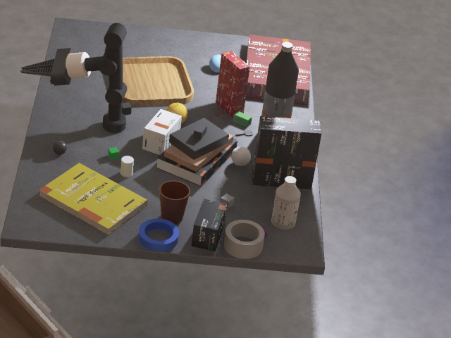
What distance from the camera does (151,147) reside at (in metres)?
3.60

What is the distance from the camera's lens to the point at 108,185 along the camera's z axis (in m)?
3.43

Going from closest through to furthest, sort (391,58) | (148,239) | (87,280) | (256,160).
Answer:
(148,239) → (256,160) → (87,280) → (391,58)

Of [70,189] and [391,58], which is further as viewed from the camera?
[391,58]

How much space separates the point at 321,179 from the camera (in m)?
4.63

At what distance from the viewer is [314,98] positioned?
5061 millimetres

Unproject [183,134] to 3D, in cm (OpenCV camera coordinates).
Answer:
(-11.9, -9.7, 354.2)

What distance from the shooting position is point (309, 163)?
137.40 inches

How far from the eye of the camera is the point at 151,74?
3.93 metres

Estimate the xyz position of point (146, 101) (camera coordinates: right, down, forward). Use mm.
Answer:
(-237, -205, 3780)

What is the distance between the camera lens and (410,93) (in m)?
5.17

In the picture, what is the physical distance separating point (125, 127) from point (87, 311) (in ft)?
2.15

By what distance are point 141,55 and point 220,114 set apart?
15.51 inches

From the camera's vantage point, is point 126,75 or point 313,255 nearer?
point 313,255

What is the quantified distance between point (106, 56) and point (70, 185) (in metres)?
0.39

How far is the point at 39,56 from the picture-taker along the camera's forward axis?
510.2cm

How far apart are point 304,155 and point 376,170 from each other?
1295 mm

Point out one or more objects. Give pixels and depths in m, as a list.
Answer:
- cylinder (127, 166): 3.481 m
- box (286, 151): 3.463 m
